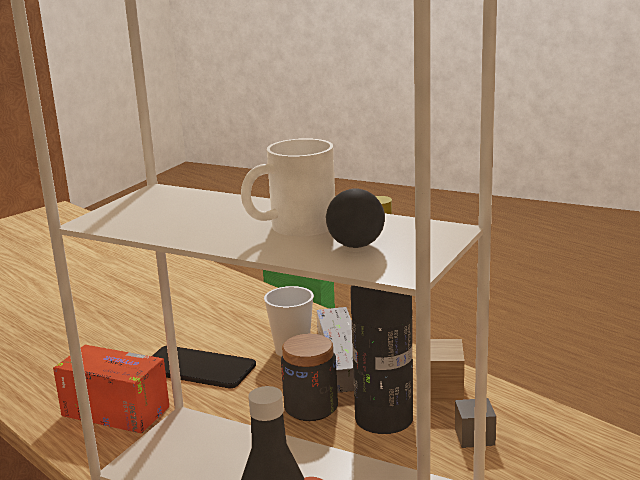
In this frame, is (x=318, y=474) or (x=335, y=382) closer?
(x=318, y=474)

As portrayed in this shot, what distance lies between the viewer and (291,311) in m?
1.276

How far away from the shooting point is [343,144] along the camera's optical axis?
190.38 inches

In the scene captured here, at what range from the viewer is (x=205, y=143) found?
207.51 inches

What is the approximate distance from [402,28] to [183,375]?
347.9 centimetres

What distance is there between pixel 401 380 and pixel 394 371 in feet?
0.061

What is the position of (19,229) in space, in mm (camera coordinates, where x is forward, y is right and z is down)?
(1901, -648, -23)

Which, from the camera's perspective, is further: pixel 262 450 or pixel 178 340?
pixel 178 340

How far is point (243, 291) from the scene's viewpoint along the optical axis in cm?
154.6

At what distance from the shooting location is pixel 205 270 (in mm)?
1642

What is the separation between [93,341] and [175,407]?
0.272 metres

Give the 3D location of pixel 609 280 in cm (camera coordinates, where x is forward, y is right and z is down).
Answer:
(349.5, 114.8, 16.1)

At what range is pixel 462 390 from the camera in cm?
117.4

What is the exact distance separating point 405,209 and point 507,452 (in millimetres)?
3349

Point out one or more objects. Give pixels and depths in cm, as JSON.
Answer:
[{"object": "jar", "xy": [309, 377], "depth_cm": 112.3}, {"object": "cup", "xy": [288, 316], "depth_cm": 128.0}]

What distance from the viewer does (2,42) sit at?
6.170 ft

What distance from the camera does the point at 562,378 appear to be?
2818 mm

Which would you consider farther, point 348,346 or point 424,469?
point 348,346
